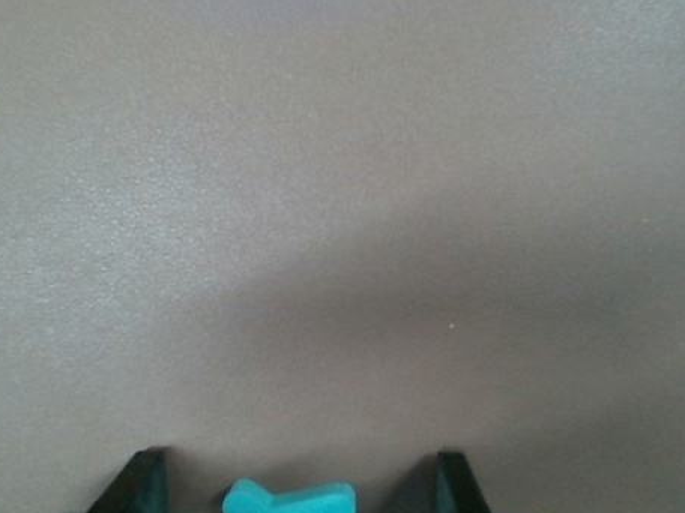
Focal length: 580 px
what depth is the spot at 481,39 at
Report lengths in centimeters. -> 15.3
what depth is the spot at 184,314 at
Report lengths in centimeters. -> 15.2
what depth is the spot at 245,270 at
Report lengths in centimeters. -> 15.2
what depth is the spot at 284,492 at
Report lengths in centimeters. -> 15.1
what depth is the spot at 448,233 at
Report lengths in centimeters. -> 15.3
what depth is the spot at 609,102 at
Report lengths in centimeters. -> 15.3
